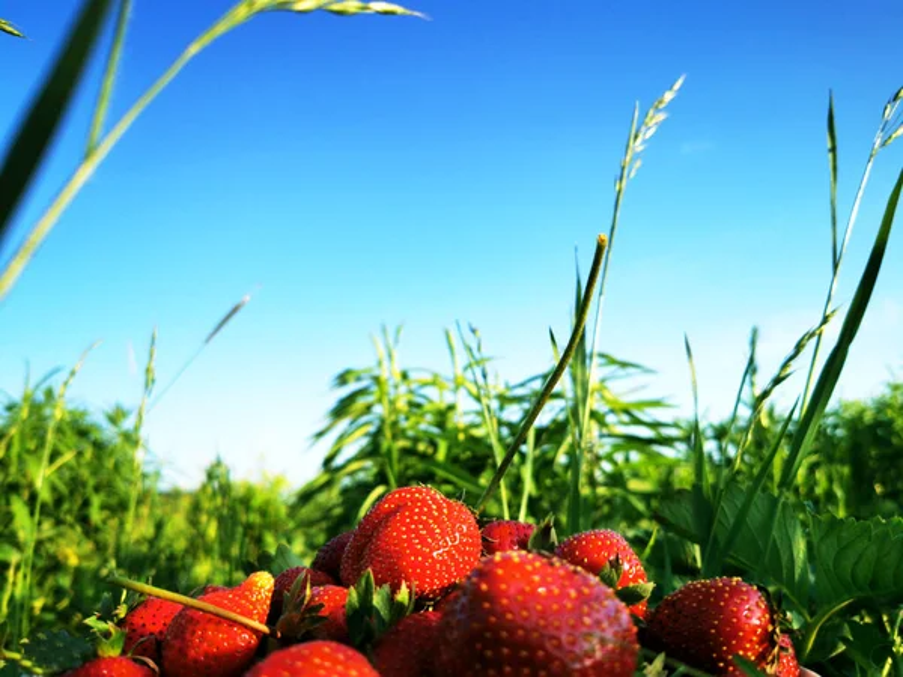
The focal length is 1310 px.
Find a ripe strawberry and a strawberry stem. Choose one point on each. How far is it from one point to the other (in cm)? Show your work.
Ripe strawberry: at (414, 542), depth ~ 32.5 cm
Strawberry stem: at (554, 376), depth ~ 32.7 cm
Gap in the image plane ~ 5.4 cm
Depth gap = 32.7 - 32.5 = 0.2 cm
Total distance = sqrt(gap in the image plane**2 + depth gap**2) = sqrt(5.4**2 + 0.2**2) = 5.4 cm
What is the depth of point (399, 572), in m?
0.321
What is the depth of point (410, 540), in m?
0.325
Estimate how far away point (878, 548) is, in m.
0.347
